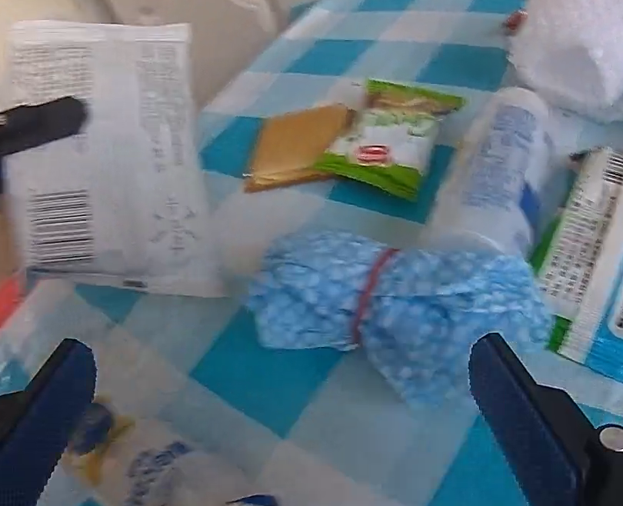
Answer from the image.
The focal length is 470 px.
Prompt: In this picture, how far from the camera is the blue-and-white packet near column 621, row 256? Use a full sentence.
Response: Along the camera's viewing axis, the blue-and-white packet near column 621, row 256 is 5.8 inches out.

Prompt: In this picture, how far from the camera is the tan square near column 290, row 148? Use a full sentence.
Response: Along the camera's viewing axis, the tan square near column 290, row 148 is 10.4 inches out.

Prompt: In this picture, how far from the camera is the white bottle near column 498, row 171? Use a full sentence.
Response: Along the camera's viewing axis, the white bottle near column 498, row 171 is 6.4 inches out.

